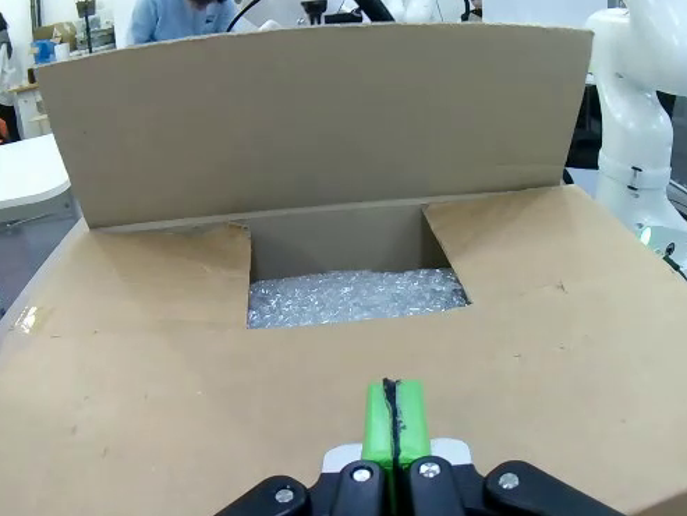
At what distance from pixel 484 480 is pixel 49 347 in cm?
20.0

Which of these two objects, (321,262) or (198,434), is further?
(321,262)

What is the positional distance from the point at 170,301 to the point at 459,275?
14.5 cm

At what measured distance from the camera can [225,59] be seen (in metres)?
0.26

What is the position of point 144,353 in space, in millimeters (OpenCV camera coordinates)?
(-86, 40, 202)

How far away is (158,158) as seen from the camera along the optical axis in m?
0.30

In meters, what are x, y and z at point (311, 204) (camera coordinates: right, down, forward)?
(-0.021, -0.036, 0.332)

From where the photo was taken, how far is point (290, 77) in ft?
0.90

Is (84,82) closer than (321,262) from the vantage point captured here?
Yes

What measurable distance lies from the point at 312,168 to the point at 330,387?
17.0 cm

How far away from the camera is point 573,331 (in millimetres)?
200

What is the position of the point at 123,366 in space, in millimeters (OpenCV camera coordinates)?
(-93, 45, 195)

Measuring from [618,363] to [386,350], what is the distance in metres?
0.10

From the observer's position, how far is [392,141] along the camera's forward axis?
12.15 inches

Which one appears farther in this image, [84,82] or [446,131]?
[446,131]

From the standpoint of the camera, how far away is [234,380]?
187mm

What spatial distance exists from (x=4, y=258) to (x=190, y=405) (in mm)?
3113

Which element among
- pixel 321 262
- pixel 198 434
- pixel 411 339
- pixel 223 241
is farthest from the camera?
pixel 321 262

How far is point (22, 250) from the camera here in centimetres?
269.0

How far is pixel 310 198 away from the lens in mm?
330

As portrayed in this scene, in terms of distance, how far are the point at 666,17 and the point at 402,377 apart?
576mm

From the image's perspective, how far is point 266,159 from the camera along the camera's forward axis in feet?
1.01

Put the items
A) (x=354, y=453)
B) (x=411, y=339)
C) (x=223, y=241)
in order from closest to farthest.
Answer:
(x=354, y=453)
(x=411, y=339)
(x=223, y=241)
